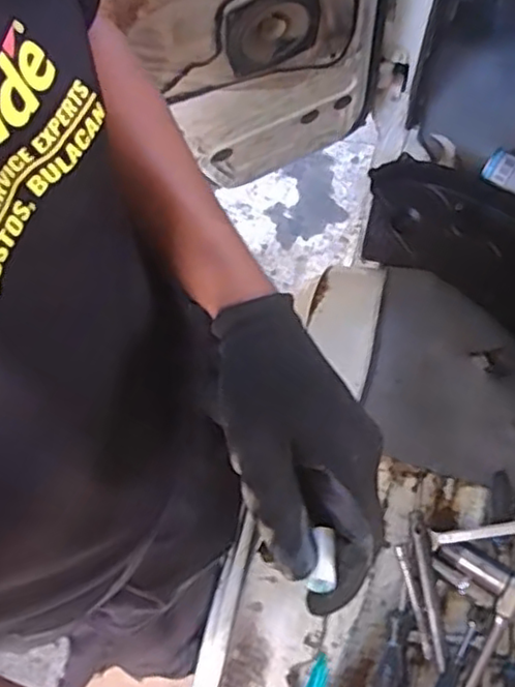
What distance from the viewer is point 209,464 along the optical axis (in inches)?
21.74

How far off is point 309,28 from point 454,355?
46.4 centimetres

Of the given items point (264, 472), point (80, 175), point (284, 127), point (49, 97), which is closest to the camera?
point (49, 97)

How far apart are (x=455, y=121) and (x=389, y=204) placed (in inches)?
7.28

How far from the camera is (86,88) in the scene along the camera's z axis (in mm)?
264

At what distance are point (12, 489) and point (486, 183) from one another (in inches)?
37.21

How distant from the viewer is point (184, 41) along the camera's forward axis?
0.79 m

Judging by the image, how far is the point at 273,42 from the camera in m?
0.86

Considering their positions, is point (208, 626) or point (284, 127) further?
point (284, 127)

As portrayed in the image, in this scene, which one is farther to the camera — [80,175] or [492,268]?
[492,268]

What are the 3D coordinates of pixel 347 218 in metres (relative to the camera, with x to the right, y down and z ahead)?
(0.219, -0.301, 1.583)

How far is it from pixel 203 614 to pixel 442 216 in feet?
2.32

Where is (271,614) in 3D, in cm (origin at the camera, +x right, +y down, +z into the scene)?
(1.6, 28.7, 71.2)

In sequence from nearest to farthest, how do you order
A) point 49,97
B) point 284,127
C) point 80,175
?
1. point 49,97
2. point 80,175
3. point 284,127

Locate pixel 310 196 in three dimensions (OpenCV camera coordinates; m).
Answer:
(0.131, -0.360, 1.606)

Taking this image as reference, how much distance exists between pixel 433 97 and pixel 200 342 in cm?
80.0

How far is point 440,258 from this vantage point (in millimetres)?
1076

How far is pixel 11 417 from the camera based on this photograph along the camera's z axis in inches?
11.40

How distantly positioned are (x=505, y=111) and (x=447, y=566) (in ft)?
2.42

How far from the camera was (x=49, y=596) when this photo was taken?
0.45m

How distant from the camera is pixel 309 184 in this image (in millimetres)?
1614

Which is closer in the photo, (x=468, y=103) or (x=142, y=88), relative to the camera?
(x=142, y=88)

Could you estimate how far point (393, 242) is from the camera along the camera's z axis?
3.639ft
